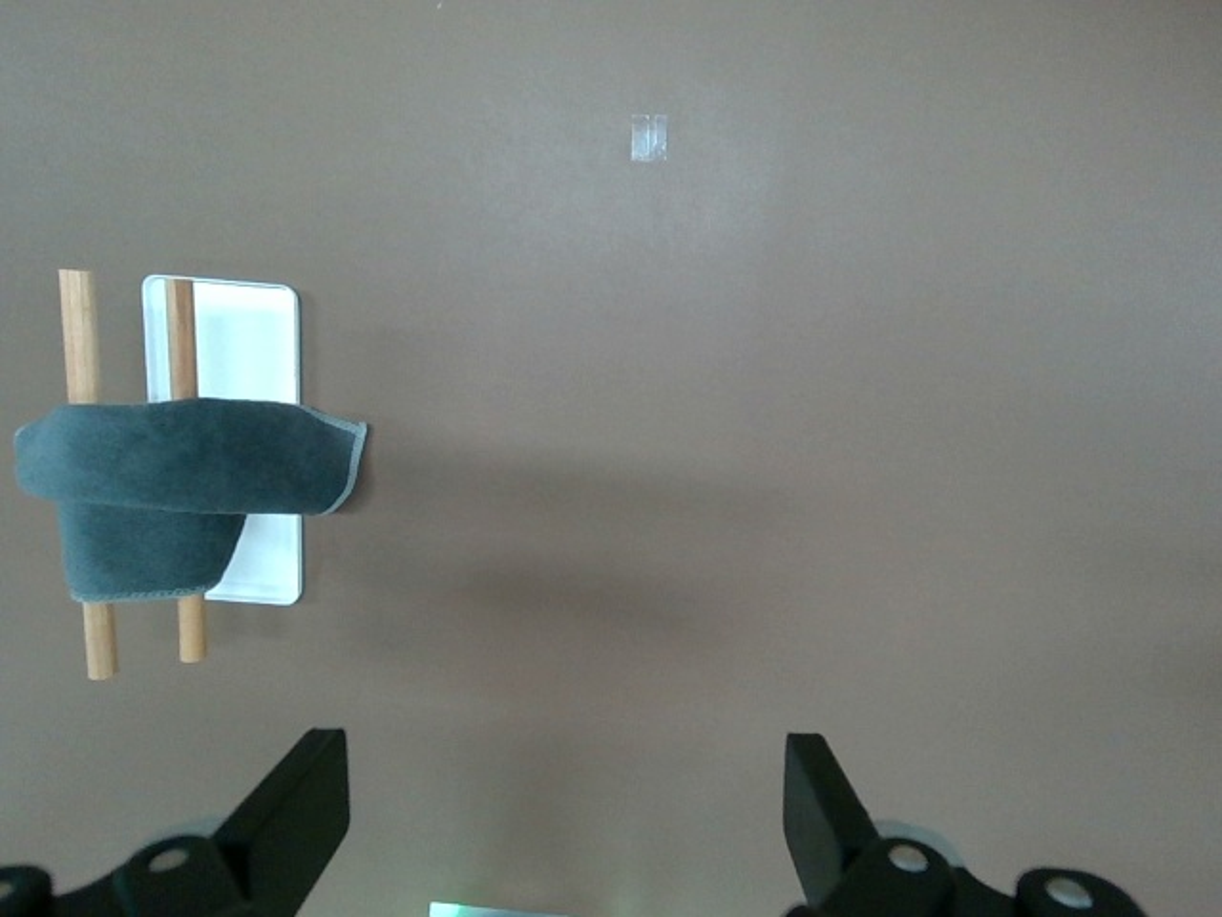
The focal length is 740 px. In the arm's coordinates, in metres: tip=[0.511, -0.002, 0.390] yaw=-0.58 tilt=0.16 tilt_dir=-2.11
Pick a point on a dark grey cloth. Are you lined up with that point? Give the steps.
Dark grey cloth: pixel (182, 497)
Where the gripper would land: (599, 422)
Error right in the image ≈ -0.241 m
Error up in the image ≈ -0.017 m
Image right, in the arm's axes = (cos(yaw), sin(yaw)) = (cos(-0.58), sin(-0.58)) = (0.836, -0.548)
Image up, in the arm's axes = (-sin(yaw), cos(yaw)) = (0.548, 0.836)
Move = error right × image right + error up × image up = -0.241 × (0.836, -0.548) + (-0.017) × (0.548, 0.836) = (-0.211, 0.118) m
Target = tip + move = (0.511, -0.002) + (-0.211, 0.118) = (0.300, 0.116) m
Distance to move = √((-0.211)² + 0.118²) = 0.242 m
Lined up (within 0.02 m)? 0.242 ≥ 0.02, so no
